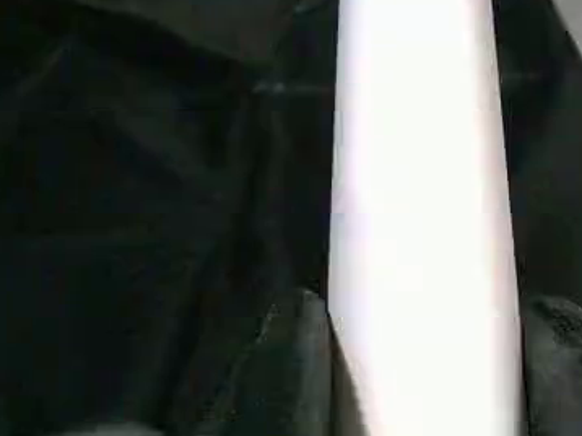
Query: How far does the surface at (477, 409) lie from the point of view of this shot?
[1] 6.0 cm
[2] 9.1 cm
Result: [2] 9.1 cm
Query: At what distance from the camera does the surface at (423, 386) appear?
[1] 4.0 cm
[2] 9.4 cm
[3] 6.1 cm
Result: [2] 9.4 cm
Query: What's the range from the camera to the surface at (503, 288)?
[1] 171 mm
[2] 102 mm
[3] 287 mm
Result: [2] 102 mm
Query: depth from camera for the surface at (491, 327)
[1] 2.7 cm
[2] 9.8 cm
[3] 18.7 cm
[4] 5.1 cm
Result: [2] 9.8 cm
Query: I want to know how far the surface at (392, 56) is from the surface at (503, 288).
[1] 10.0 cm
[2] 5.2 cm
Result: [2] 5.2 cm
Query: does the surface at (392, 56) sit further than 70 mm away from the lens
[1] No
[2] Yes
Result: [2] Yes
